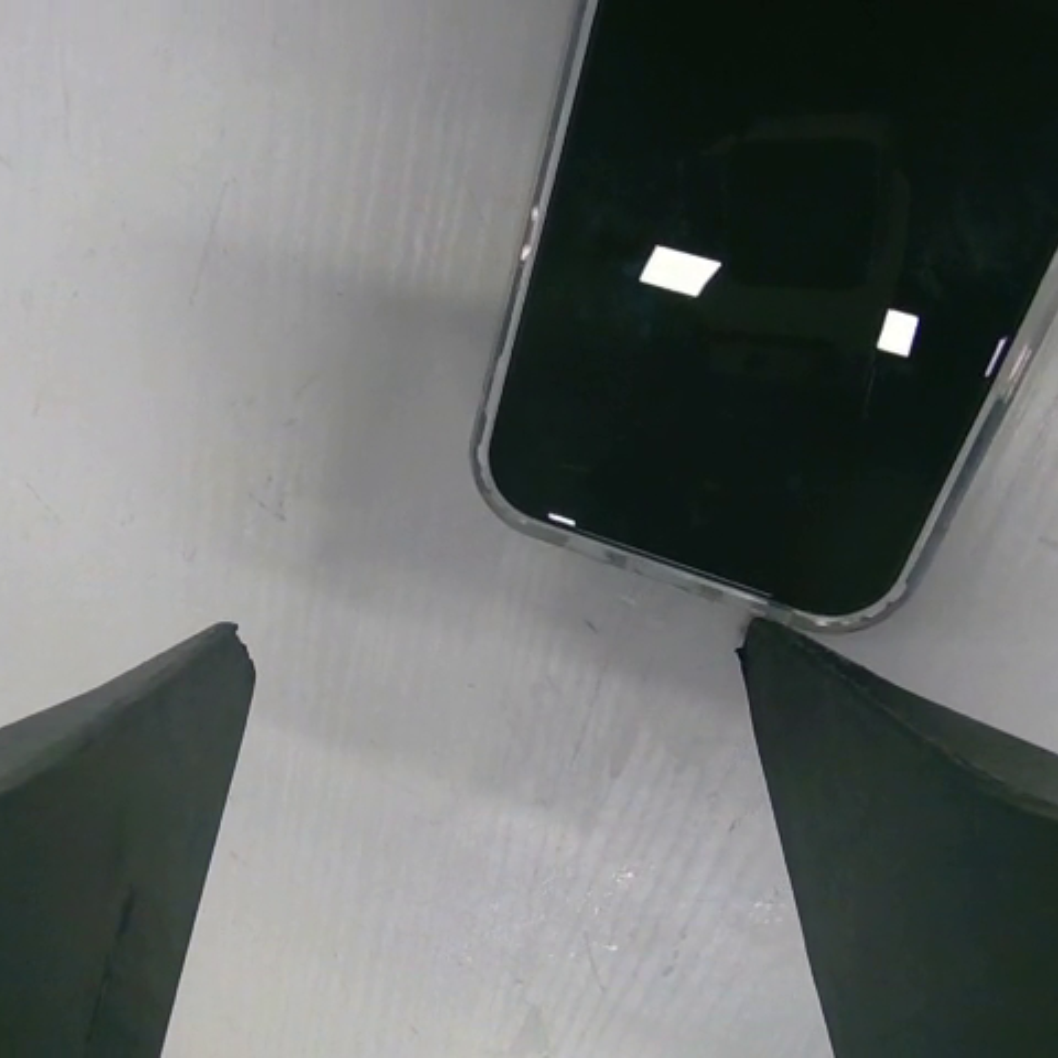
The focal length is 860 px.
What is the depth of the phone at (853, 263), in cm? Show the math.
True size ≈ 7.7 cm
Opposite edges: (547, 160), (1046, 328)
Size in the image = √((1046 − 547)² + (328 − 160)²) = 527 px
Distance from the camera = focal length × true size / size in the image = 860 × 7.7 / 527 = 12.6 cm
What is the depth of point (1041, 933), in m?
0.067
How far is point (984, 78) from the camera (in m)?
0.111
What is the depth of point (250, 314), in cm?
15.9
